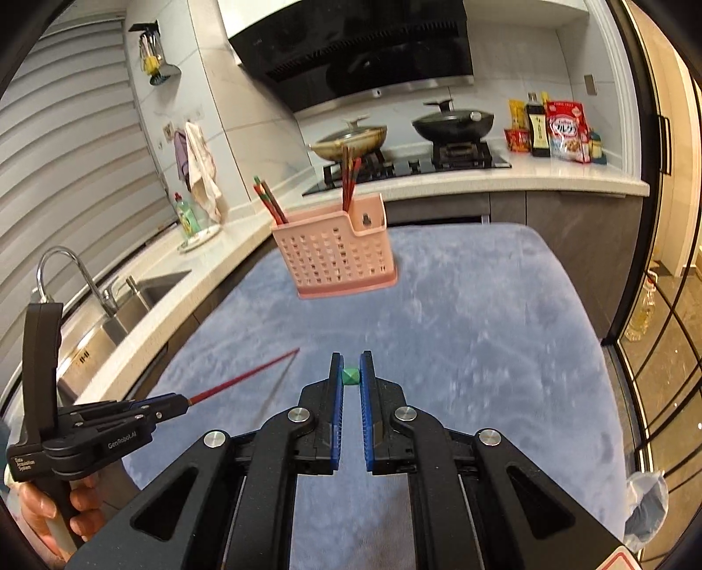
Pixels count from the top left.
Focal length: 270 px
Operator: need distance point [171, 128] to point [538, 315]
[millimetres] Roughly is fine. Say it as you would aloud.
Robot: One thousand three hundred forty-four millimetres
Operator: So how far away from us is point [167, 422] in this picture (millimetres)? Roughly is fine. Say it as you would aloud.
Robot: Three hundred twenty millimetres
Operator: How far away does point [575, 396] sit from the point where this was shot (millimetres)? Roughly is fine. Say it as you would aloud.
Robot: Two hundred eight millimetres
Operator: Of point [145, 211] and point [486, 322], which is a longer way from the camera?
Robot: Point [145, 211]
Operator: which one closer to camera, point [296, 158] or point [538, 315]?
Robot: Point [538, 315]
